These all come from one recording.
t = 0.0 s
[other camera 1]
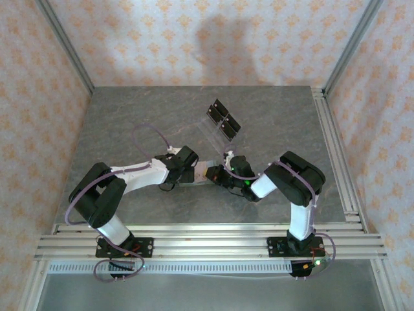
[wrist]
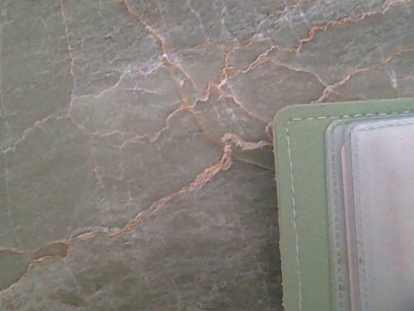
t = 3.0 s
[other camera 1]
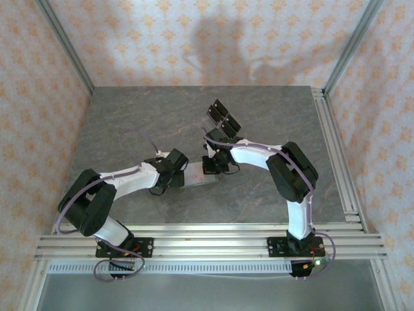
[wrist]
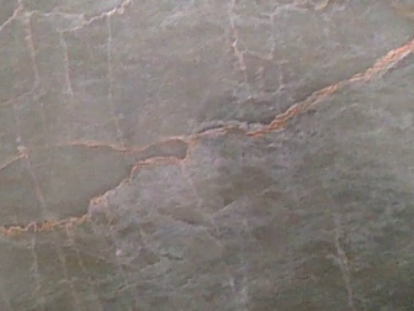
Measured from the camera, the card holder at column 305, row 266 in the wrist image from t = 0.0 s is 10.0 cm away.
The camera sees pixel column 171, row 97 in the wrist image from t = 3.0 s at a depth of 10.3 cm.
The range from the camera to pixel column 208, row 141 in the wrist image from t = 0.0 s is 10.9 cm.
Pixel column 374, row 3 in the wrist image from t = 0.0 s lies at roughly 10.4 cm from the camera.
